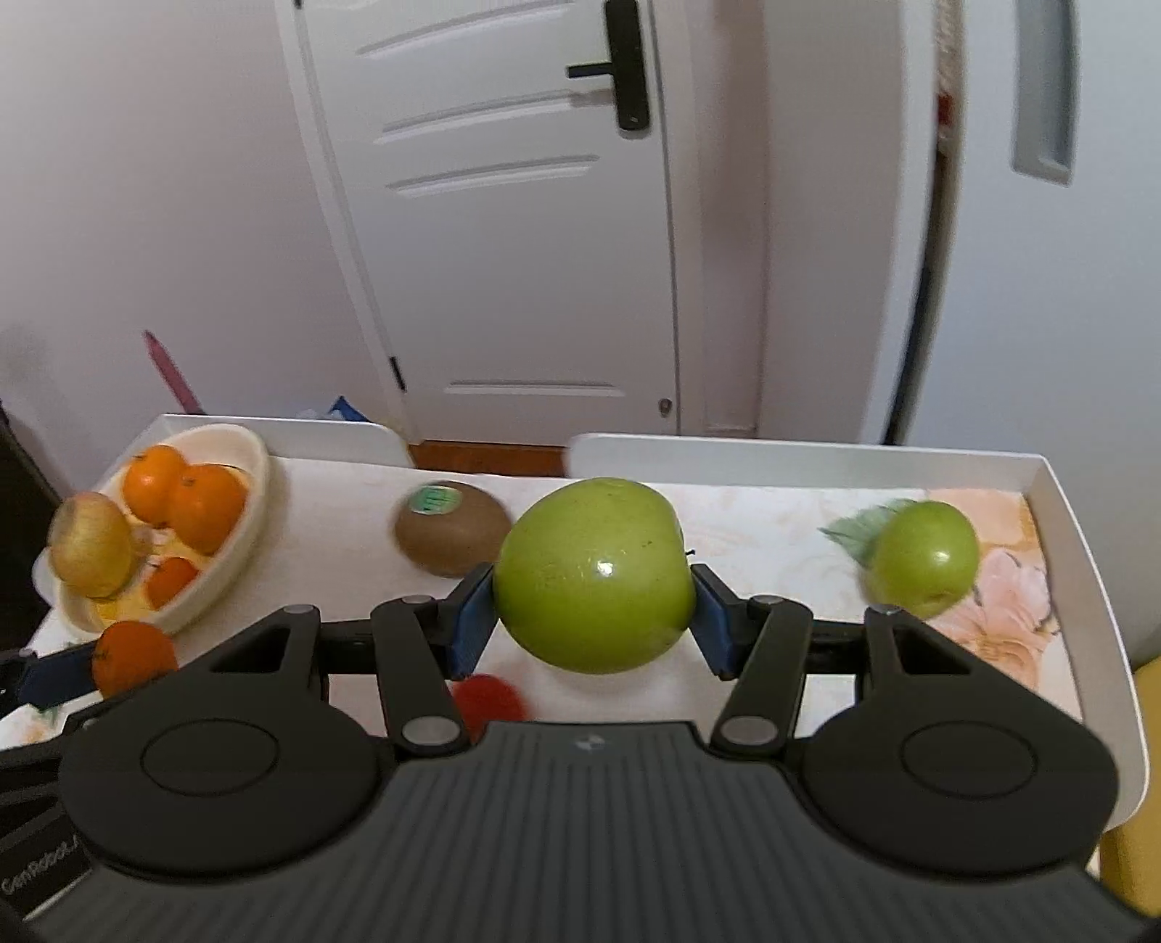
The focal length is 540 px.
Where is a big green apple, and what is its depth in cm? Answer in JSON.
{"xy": [596, 572], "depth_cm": 10.7}
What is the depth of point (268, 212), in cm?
92.4
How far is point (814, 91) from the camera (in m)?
0.380
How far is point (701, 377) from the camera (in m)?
1.221
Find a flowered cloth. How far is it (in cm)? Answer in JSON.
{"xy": [1000, 580], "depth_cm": 20.5}
